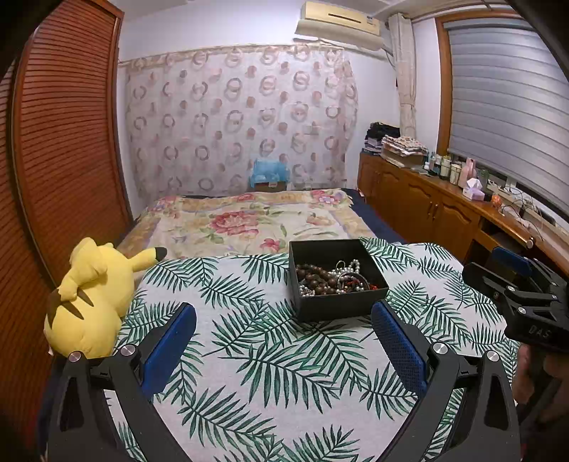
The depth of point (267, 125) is one hundred eighty-eight centimetres.
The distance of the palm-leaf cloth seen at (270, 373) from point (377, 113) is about two hundred fifty-one centimetres.
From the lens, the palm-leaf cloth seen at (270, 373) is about twenty-three centimetres away.
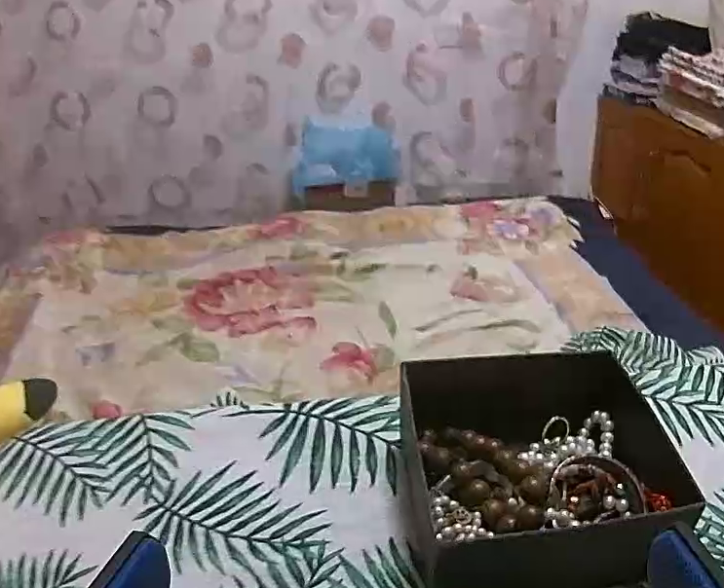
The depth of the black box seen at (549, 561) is twenty-three centimetres.
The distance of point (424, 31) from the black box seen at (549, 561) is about two hundred four centimetres.
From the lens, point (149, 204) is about two hundred nine centimetres away.
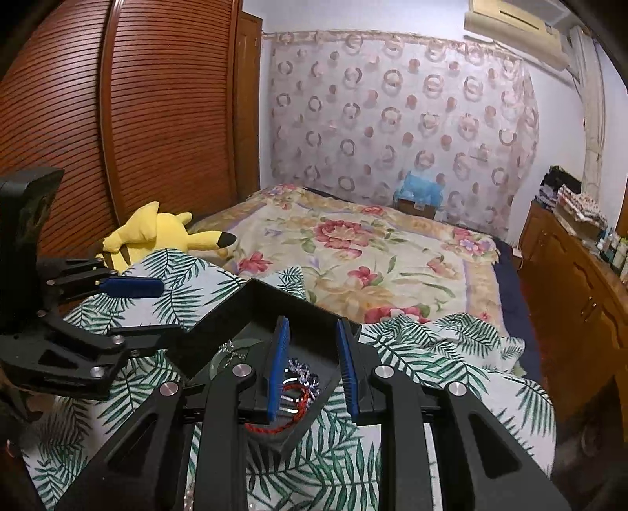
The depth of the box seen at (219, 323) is twenty-three centimetres.
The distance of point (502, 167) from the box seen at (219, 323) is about two hundred five centimetres.
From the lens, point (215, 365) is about twenty-one centimetres away.
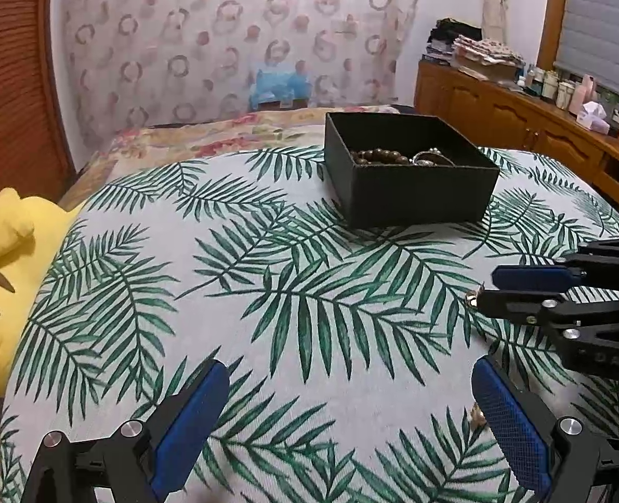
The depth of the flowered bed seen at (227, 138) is one hundred nineteen centimetres.
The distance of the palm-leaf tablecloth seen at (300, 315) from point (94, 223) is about twenty-four centimetres.
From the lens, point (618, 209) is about eighty-three centimetres away.
